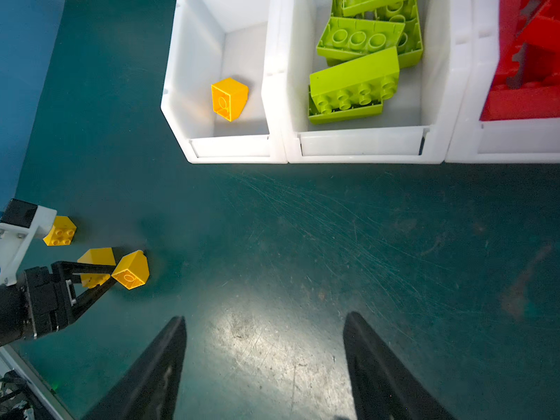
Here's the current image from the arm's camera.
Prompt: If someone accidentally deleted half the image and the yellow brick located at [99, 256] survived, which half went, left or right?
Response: right

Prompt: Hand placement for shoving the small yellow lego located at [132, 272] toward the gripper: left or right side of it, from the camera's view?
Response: left

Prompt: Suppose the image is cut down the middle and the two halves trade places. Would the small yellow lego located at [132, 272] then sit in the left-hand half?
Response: no

